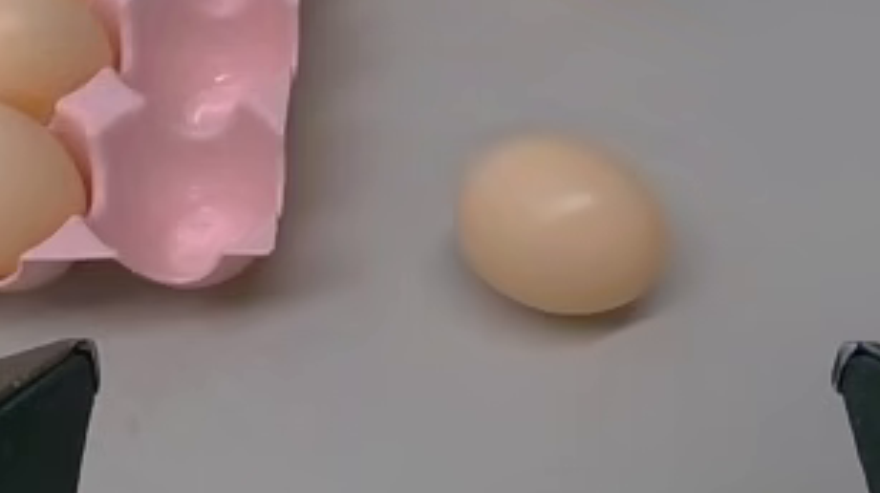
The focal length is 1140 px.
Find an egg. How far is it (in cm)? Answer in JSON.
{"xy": [563, 230], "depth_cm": 23.8}
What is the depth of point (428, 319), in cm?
25.1
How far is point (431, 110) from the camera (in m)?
0.297
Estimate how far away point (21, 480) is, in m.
0.082
